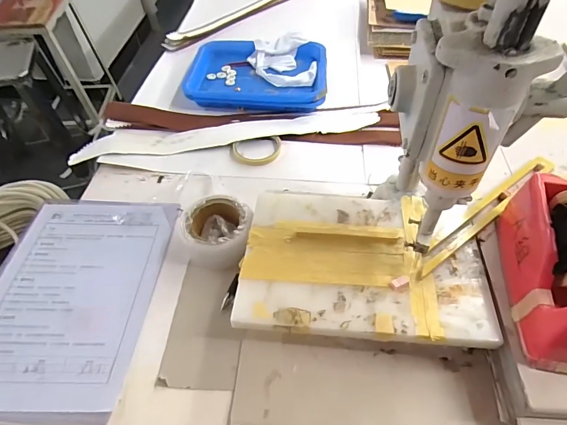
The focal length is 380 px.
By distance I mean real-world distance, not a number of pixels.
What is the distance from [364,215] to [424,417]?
250 mm

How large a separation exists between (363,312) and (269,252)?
13.5 centimetres

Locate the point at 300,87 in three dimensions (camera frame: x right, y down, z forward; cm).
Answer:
(3.5, -25.3, 76.7)

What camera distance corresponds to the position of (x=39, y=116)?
1.293m

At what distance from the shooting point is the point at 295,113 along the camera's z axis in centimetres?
74.3

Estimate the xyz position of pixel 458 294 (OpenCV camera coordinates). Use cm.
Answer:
(20.5, 9.6, 43.0)

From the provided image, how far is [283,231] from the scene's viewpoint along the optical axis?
49.6cm

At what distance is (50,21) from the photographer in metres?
1.381

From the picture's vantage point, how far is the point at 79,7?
7.867 ft

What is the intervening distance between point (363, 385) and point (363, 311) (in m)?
0.088

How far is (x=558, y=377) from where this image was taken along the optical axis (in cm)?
36.8

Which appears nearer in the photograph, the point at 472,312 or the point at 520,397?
the point at 520,397

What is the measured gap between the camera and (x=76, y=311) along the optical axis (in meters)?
0.500

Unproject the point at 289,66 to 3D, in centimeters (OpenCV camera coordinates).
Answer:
(1.4, -31.5, 81.7)

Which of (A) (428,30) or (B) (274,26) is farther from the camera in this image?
(B) (274,26)

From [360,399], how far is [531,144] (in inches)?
18.37

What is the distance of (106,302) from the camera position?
508 millimetres

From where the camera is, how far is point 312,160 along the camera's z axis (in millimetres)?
678

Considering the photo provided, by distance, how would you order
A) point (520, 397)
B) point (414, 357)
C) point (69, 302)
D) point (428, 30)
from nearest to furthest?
point (428, 30) < point (520, 397) < point (414, 357) < point (69, 302)

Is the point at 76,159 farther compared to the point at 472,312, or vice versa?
the point at 76,159

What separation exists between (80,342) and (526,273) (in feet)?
1.722

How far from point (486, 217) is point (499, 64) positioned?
29.9 centimetres

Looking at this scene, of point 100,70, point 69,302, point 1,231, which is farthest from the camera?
point 100,70
